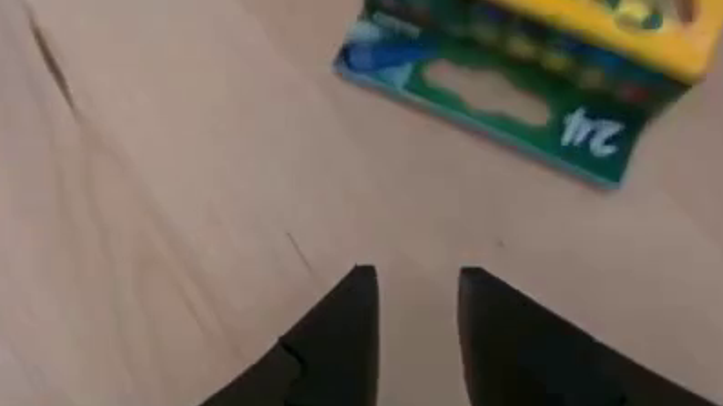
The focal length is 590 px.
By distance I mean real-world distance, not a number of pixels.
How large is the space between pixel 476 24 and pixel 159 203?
8.2 centimetres

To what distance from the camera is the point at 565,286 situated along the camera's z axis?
5.02 inches

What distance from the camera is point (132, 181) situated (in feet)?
0.461

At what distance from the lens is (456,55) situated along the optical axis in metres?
0.137

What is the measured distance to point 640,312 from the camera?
0.411 feet

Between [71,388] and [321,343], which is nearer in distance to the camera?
[321,343]

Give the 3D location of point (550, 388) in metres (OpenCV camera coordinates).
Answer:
(0.021, 0.021, 0.067)

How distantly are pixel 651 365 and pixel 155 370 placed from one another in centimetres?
10.7

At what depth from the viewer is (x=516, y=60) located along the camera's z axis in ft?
0.426

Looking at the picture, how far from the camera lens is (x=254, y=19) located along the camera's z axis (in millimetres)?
145

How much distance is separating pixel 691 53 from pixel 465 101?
1.83 inches

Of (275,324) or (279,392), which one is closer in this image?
(279,392)

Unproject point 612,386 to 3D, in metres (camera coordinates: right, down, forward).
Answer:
(0.027, 0.020, 0.064)

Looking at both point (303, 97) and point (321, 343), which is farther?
point (303, 97)

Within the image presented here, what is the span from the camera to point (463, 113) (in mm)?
135

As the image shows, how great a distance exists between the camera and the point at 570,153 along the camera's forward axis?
13.0cm

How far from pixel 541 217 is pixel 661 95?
3.5 centimetres

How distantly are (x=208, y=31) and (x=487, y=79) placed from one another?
2.71 inches

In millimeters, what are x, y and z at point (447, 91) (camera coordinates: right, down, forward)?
(20, -26, 136)

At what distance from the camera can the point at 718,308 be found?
0.124 metres
